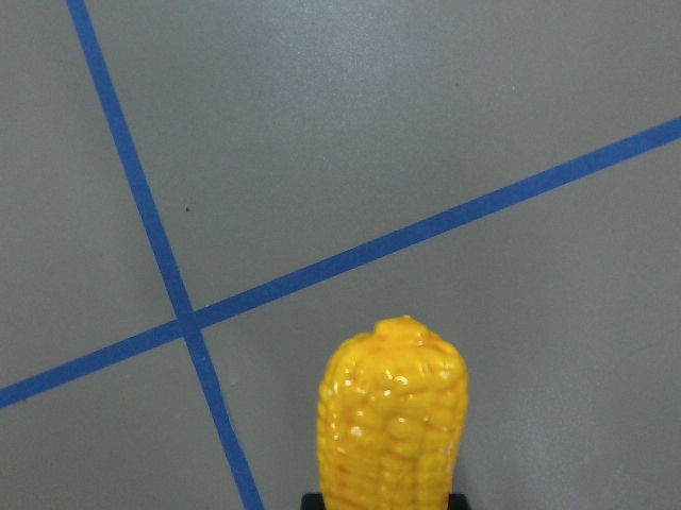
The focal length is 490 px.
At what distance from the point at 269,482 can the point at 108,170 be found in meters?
0.190

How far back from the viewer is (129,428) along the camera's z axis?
26.5cm

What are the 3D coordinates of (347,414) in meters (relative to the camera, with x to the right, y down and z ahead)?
(0.002, 0.047, 0.142)

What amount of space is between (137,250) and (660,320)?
0.271 metres

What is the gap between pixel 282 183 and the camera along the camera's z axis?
261 mm

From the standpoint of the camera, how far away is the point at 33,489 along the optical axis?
26.9 centimetres

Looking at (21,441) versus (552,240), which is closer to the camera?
(552,240)

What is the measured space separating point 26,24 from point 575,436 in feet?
1.219

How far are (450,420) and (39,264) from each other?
9.57 inches

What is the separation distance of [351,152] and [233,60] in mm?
83

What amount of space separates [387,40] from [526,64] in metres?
0.072

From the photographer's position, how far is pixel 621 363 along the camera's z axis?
0.241m

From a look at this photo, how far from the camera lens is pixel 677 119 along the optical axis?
0.243 m

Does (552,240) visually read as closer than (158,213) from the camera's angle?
Yes

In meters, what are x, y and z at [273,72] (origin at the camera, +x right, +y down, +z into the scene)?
(-0.036, -0.097, 0.264)

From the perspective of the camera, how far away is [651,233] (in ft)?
0.795

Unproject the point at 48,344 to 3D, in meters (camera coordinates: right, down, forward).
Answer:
(-0.162, 0.051, 0.271)

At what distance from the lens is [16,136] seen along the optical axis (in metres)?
0.278

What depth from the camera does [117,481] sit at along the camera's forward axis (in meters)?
0.264

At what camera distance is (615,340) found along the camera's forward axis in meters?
0.242
